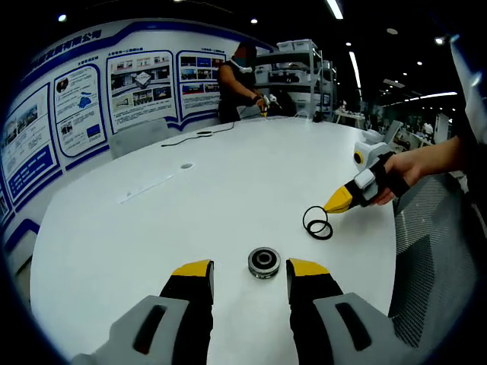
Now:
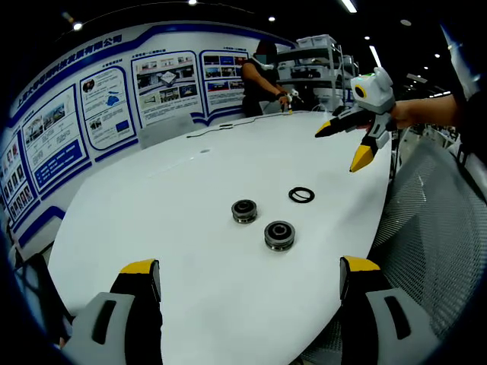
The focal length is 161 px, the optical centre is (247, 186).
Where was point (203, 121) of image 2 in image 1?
[176, 126]
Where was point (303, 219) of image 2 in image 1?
[328, 261]
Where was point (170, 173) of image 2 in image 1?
[148, 197]
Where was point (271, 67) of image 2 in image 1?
[249, 70]
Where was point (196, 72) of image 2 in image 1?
[172, 73]
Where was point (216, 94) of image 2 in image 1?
[191, 97]
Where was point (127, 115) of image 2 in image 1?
[98, 119]
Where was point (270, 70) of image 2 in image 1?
[248, 73]
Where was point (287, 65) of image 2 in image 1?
[265, 68]
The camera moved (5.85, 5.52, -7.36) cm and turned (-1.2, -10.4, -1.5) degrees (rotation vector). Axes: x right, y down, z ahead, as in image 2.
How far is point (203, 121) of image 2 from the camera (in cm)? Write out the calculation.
Same point in image 1: (176, 126)
Lens distortion: too large to triangulate
Estimated depth ~ 226.5 cm
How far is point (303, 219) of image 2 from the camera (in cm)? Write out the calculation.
Same point in image 1: (328, 261)
Lens distortion: too large to triangulate
Estimated depth ~ 24.6 cm
